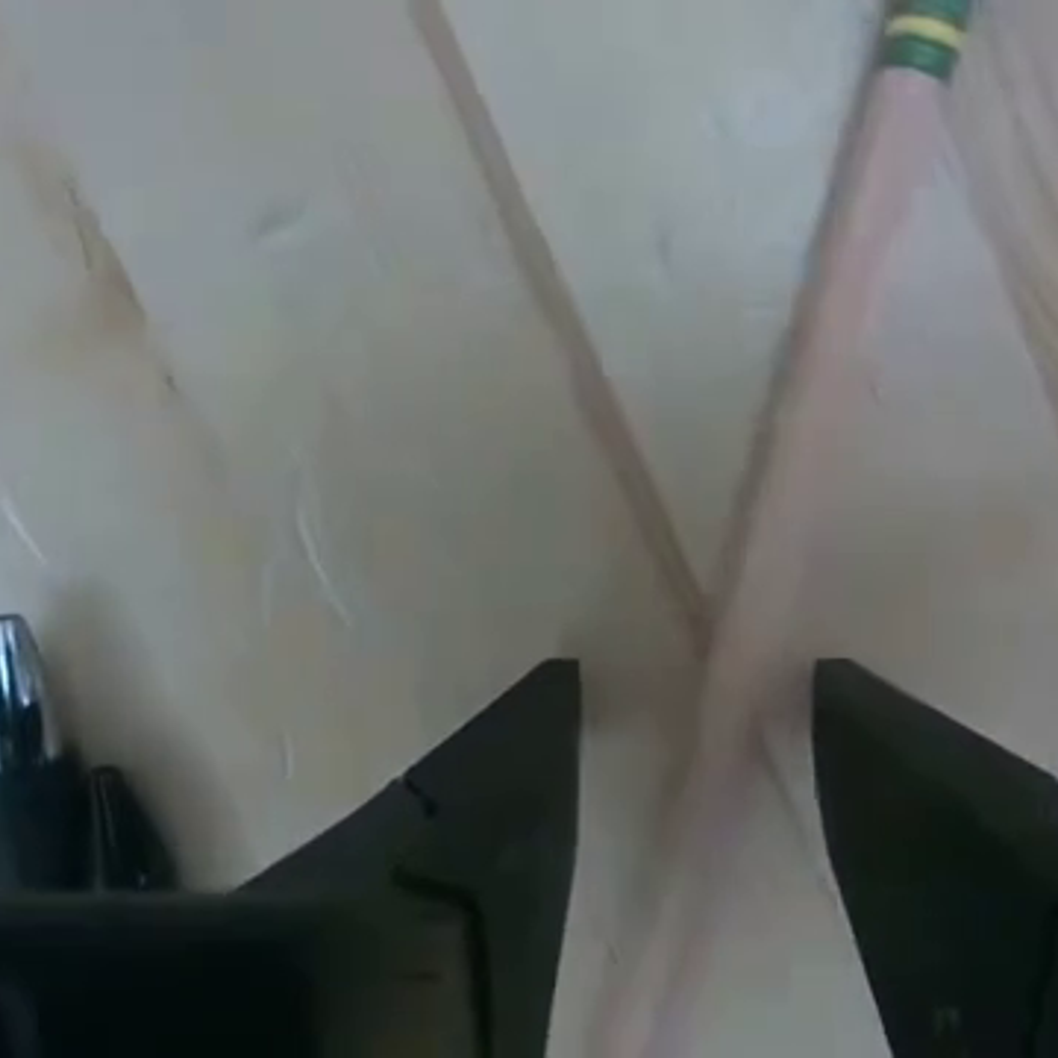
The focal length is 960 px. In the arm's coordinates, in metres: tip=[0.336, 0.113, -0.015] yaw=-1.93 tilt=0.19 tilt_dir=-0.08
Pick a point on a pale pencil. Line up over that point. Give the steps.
Pale pencil: at (839, 357)
Going straight down, the gripper lands at: (692, 699)
Gap right in the image ≈ 0.015 m
Gap up in the image ≈ 0.039 m
Image right, in the arm's axes = (cos(yaw), sin(yaw)) = (cos(-1.93), sin(-1.93)) = (-0.352, -0.936)
Image up, in the arm's axes = (-sin(yaw), cos(yaw)) = (0.936, -0.352)
Move = gap right · image right + gap up · image up = 0.015 · (-0.352, -0.936) + 0.039 · (0.936, -0.352) = (0.031, -0.028) m
Goal = tip + move = (0.336, 0.113) + (0.031, -0.028) = (0.367, 0.085) m
Distance to move = √(0.031² + (-0.028)²) = 0.042 m
Lined up to begin with (within 0.02 m)? 0.042 ≥ 0.02, so no
